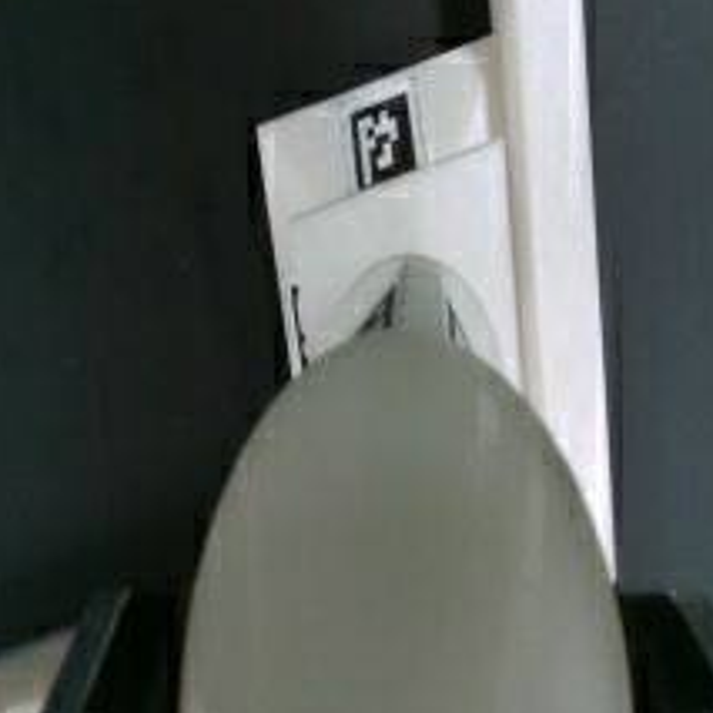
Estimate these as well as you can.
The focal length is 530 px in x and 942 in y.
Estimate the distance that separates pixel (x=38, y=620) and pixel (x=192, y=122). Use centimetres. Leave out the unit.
13.5
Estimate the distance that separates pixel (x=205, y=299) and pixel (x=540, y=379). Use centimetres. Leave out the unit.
12.4
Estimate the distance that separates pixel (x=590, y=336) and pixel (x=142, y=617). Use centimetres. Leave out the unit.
14.5
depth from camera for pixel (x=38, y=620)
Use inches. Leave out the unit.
8.8
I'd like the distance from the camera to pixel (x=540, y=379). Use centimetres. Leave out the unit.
17.8
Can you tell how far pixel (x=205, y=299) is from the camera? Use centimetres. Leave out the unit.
20.4
